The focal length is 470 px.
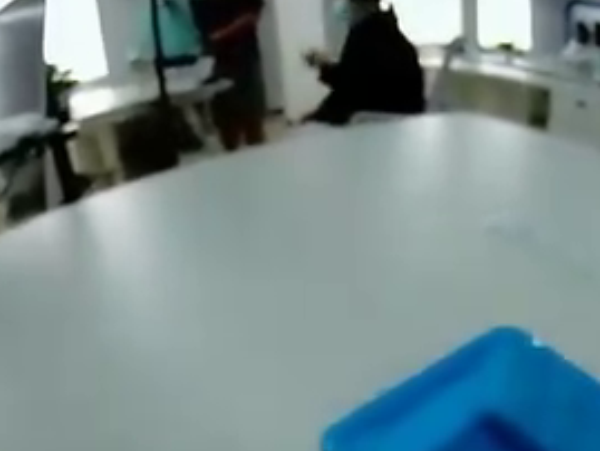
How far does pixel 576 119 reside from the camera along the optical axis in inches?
87.27

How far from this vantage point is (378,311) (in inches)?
13.14

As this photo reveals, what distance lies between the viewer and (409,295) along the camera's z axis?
35.0 centimetres

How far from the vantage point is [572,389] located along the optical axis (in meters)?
0.19

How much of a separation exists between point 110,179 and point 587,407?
9.139 ft

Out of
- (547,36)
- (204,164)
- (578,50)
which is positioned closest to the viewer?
(204,164)

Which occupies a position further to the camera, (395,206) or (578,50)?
(578,50)

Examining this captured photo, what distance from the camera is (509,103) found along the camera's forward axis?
11.126 feet

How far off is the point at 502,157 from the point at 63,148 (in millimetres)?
736

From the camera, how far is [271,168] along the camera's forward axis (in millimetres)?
682

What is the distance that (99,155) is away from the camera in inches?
106.89

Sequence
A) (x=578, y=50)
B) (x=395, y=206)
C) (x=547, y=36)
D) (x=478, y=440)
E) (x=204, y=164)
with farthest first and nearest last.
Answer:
(x=547, y=36)
(x=578, y=50)
(x=204, y=164)
(x=395, y=206)
(x=478, y=440)

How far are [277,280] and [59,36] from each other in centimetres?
419.0

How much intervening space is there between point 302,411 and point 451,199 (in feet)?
1.21

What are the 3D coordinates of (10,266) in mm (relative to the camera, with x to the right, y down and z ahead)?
(-331, 28, 470)

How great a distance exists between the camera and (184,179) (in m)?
0.67

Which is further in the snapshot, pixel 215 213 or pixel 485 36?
pixel 485 36

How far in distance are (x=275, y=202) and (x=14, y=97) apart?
483 millimetres

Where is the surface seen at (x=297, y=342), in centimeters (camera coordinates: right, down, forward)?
(-0.1, 7.7, 30.5)

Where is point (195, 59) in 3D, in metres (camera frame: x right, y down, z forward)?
(-0.372, -0.636, 1.659)

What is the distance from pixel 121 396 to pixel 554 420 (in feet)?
0.82

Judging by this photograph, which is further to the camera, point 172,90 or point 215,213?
point 172,90

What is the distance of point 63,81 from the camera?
102.65 inches
